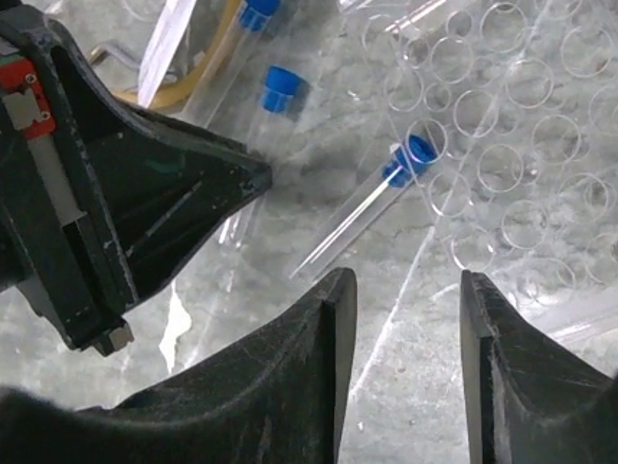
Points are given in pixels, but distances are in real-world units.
The segment joining the point at 588,319 and the point at 445,98 has a length of 95 mm.
The point at 445,98 is at a depth of 226 mm.
The picture puts the point at 287,51 at a depth of 269 mm.
